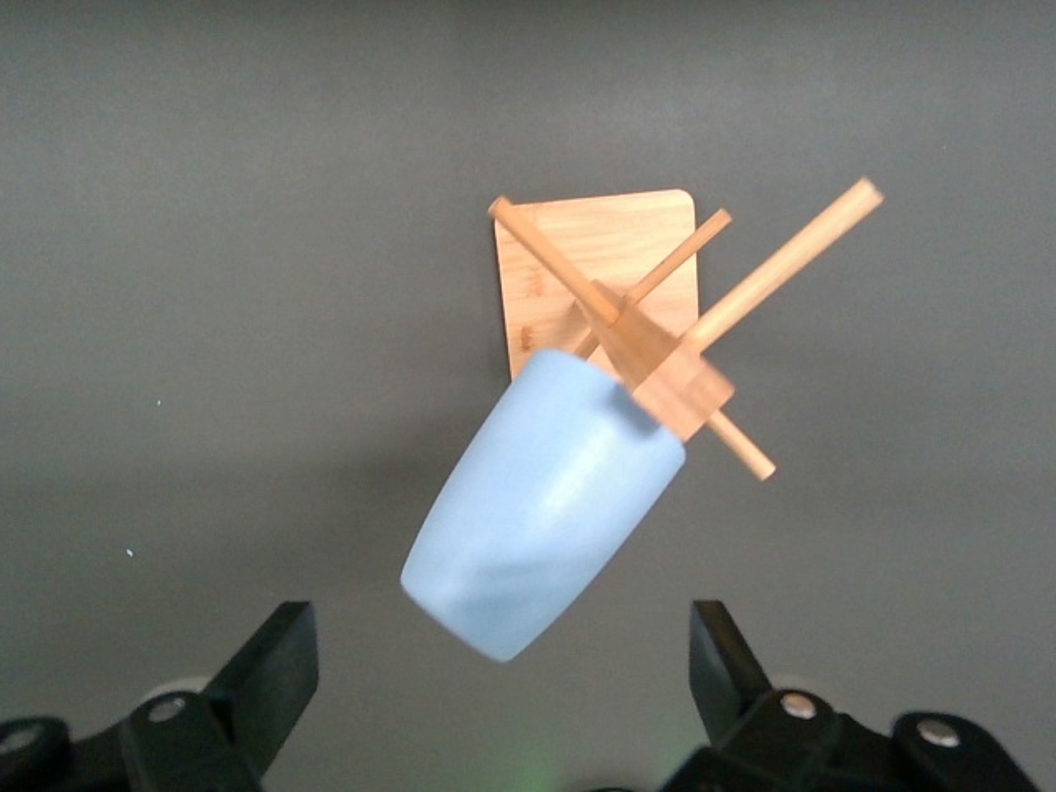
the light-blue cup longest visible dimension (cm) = 10.8
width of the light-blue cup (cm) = 6.8
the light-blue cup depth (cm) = 23.0
